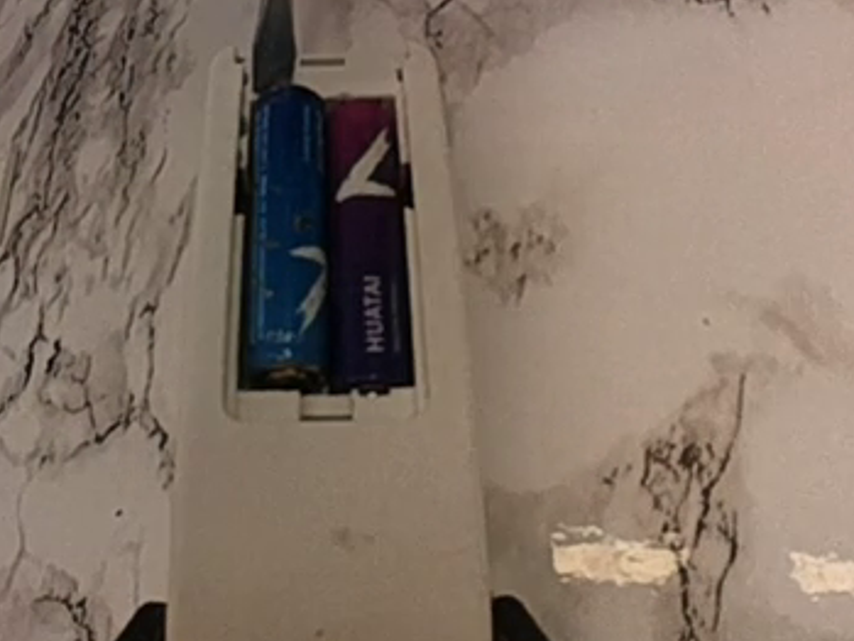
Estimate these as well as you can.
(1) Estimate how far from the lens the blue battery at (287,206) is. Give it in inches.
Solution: 4.3 in.
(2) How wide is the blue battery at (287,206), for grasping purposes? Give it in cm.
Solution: 1.0 cm.
